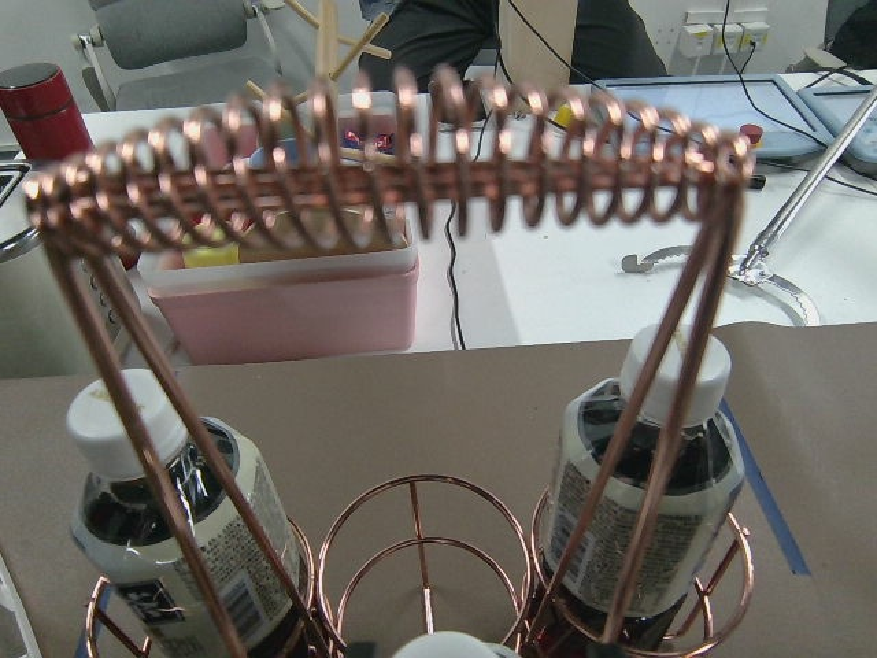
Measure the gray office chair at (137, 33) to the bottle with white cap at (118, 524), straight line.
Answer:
206.3 centimetres
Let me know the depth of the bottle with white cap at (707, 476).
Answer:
20.2 centimetres
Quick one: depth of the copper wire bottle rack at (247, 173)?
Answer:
8.0 centimetres
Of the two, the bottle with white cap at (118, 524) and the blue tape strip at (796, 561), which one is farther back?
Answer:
The blue tape strip
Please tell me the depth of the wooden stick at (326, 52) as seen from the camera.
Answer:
68.9 centimetres
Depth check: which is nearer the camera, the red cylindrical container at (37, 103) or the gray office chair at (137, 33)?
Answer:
The red cylindrical container
